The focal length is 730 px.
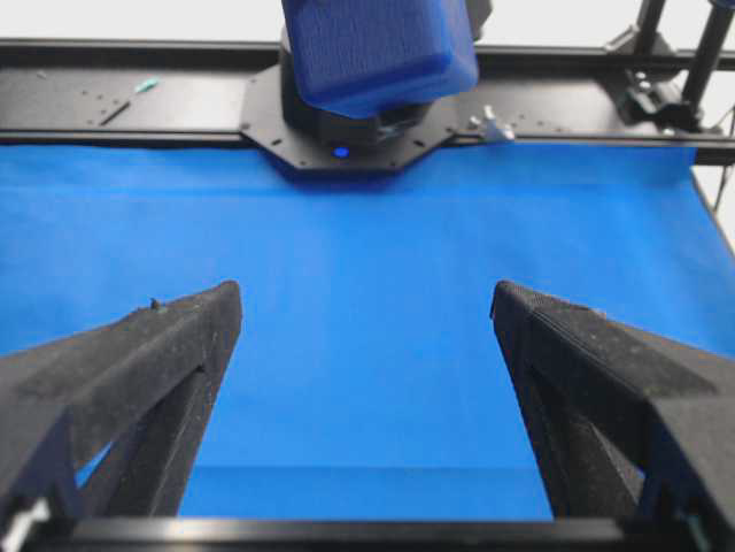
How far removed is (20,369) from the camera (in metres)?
0.104

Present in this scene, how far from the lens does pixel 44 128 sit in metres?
0.655

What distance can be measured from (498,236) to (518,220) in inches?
1.08

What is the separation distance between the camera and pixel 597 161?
63.6 cm

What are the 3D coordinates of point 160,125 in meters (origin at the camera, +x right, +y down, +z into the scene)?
(-0.182, -0.137, 0.685)

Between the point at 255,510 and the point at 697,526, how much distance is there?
1.196 feet

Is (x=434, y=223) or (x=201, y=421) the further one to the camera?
(x=434, y=223)

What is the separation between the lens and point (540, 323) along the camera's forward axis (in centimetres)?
13.1

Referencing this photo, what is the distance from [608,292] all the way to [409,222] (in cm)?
16.3

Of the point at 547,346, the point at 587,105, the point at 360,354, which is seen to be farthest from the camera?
the point at 587,105

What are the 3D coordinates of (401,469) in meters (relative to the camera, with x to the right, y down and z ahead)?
(0.028, 0.118, 0.437)

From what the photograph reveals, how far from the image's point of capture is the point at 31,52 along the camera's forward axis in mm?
759

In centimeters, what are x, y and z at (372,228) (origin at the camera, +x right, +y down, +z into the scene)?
(1.4, -3.5, 58.8)

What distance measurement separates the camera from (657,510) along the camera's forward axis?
0.090 meters

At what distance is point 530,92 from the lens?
29.14 inches

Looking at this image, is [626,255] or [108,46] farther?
[108,46]

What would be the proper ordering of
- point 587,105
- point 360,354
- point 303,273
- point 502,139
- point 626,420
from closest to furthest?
point 626,420
point 360,354
point 303,273
point 502,139
point 587,105

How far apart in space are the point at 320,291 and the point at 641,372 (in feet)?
1.450

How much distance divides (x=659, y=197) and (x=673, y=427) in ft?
1.929

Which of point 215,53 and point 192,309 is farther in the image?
point 215,53

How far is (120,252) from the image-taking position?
0.564m

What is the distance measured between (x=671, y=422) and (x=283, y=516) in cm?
35.8

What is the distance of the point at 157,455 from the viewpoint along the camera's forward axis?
0.131m
